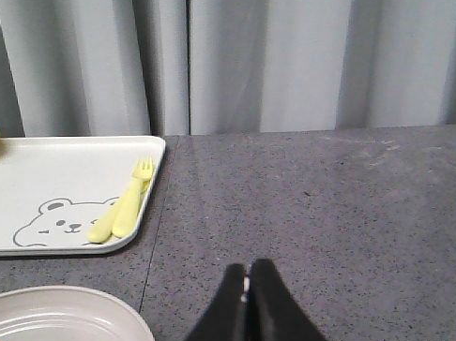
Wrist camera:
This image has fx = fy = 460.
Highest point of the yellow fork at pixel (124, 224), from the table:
0.016 m
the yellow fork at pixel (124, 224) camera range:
0.480 m
